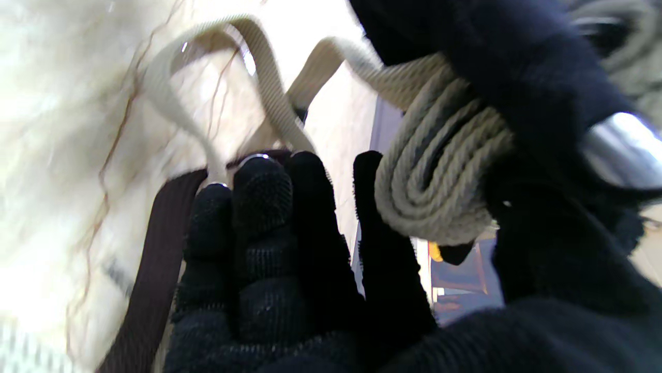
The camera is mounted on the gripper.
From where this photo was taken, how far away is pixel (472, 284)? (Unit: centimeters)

37.9 cm

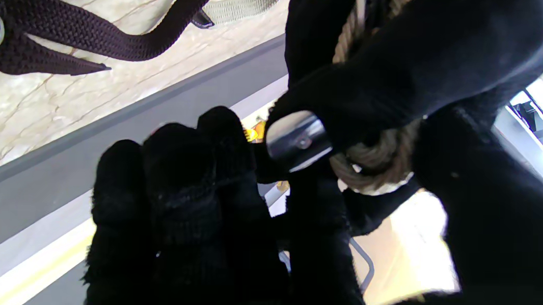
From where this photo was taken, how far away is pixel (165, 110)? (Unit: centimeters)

44.6 cm

